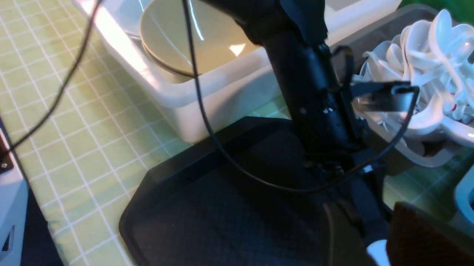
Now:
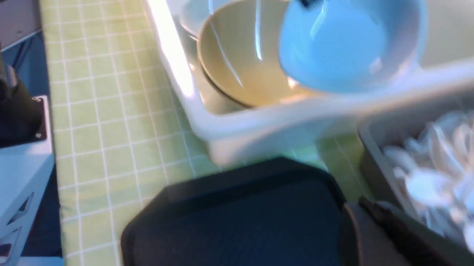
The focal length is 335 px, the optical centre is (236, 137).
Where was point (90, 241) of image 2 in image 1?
[88, 244]
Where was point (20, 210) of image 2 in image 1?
[3, 249]
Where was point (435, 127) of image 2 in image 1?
[369, 53]
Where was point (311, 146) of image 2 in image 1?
[269, 103]
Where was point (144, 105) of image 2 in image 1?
[103, 110]
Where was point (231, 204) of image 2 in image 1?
[213, 171]
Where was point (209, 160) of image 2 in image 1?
[181, 140]
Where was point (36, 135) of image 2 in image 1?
[2, 166]
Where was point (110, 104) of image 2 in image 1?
[69, 117]
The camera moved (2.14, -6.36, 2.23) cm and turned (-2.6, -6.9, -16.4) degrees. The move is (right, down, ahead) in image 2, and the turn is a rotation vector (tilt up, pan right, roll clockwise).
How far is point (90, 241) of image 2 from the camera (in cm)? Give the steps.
Match in image 1: (88, 244)
Lens distortion: small
Without the rotation = (88, 244) rotated by (2.6, 6.9, 16.4) degrees = (114, 185)
Shift in y = 185 − 241 = -56 px
Pixels from centre = 185 − 137 = 48 px
Depth = (focal length × move down − pixels from centre × move ahead) / shift = (335 × (-6.36) − 48 × 2.23) / (-56) = (-2130.6 − 107.04) / (-56) = -2237.64 / (-56) = 40.0 cm
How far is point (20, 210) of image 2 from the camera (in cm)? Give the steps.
Match in image 1: (3, 249)
Lens distortion: small
Without the rotation = (3, 249) rotated by (2.6, 6.9, 16.4) degrees = (42, 166)
Shift in y = 166 − 210 = -44 px
Pixels from centre = 166 − 137 = 29 px
Depth = (focal length × move down − pixels from centre × move ahead) / shift = (335 × (-6.36) − 29 × 2.23) / (-44) = (-2130.6 − 64.67) / (-44) = -2195.27 / (-44) = 49.9 cm
